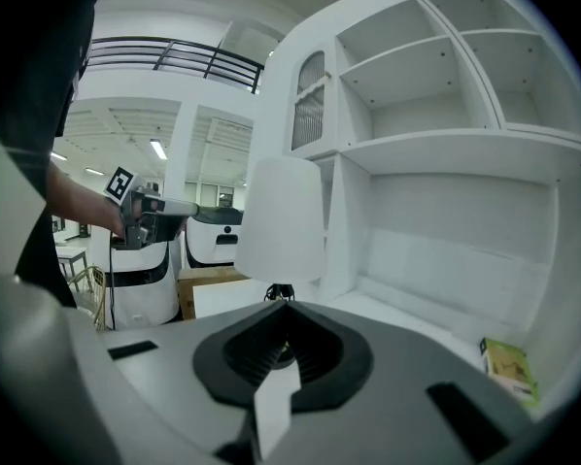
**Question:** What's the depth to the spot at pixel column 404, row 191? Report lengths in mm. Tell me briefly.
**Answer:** The z-distance from the camera to the spot at pixel column 404, row 191 is 442 mm.

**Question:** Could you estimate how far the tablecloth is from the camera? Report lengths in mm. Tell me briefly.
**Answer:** The camera can't see the tablecloth from here.

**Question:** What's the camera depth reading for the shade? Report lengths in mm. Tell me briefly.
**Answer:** The camera is separated from the shade by 192 mm.

